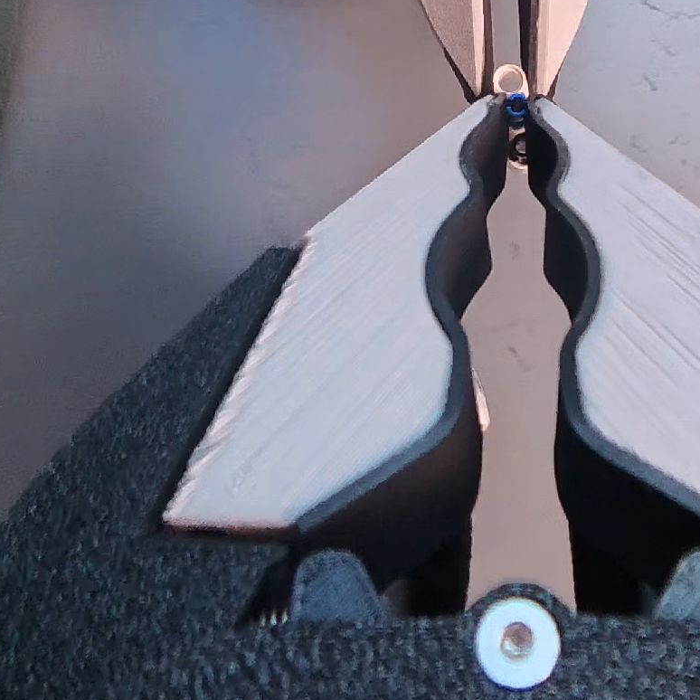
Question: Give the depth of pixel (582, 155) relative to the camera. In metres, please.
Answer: I'd estimate 0.105 metres.

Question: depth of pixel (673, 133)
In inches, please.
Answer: Approximately 9.0 inches.

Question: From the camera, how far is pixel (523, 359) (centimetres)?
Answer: 21.6 centimetres.

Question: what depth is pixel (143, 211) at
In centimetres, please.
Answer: Looks like 24.7 centimetres.

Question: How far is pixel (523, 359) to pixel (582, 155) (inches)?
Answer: Roughly 4.6 inches.

